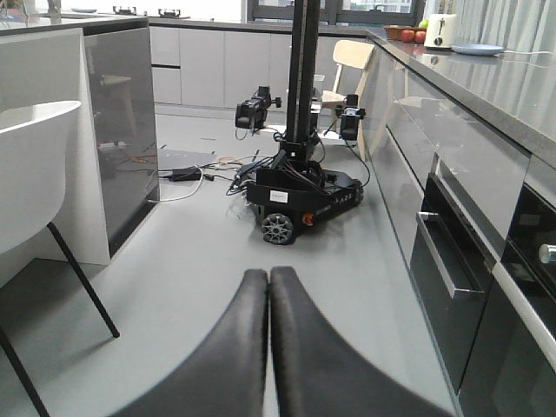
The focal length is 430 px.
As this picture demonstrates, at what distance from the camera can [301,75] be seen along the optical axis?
1994 millimetres

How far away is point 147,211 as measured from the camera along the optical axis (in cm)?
219.7

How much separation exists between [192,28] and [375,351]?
3.25 meters

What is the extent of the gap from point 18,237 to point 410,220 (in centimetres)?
131.8

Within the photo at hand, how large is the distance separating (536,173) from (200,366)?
83.1 centimetres

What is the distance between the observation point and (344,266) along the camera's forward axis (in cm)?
182.8

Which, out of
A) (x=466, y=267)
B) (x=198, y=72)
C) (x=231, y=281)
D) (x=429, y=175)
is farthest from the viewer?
(x=198, y=72)

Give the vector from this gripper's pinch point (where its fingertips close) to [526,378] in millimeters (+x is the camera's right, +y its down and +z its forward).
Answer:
(457, 304, 641)

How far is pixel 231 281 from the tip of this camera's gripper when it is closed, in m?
1.62

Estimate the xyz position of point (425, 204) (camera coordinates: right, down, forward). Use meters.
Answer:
(0.533, 0.052, 1.461)

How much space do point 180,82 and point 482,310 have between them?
11.666ft

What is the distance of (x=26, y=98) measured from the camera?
135.0 centimetres

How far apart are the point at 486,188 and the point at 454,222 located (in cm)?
23.3

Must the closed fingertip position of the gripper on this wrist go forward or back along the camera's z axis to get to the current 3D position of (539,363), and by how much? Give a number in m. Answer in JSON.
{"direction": "forward", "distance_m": 0.596}

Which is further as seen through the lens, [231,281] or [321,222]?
[321,222]

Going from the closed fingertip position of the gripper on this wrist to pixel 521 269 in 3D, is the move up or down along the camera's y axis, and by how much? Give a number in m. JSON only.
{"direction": "down", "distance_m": 0.116}

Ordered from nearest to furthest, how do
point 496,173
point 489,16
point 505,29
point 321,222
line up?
point 496,173 < point 321,222 < point 505,29 < point 489,16

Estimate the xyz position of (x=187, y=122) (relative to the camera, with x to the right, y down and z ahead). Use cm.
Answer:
(-73.3, -61.2, 390.1)

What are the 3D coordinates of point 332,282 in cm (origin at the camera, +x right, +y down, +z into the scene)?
(25.7, 37.4, 171.7)

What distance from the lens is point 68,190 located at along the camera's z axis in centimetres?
163.7

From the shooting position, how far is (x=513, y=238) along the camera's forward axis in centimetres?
82.5

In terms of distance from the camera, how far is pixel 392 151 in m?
2.11

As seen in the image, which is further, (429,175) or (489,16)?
(489,16)

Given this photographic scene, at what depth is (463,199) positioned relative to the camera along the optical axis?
110.7 cm

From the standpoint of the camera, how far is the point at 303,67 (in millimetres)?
1978

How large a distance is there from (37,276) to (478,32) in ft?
9.36

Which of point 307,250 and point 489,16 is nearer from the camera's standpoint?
point 307,250
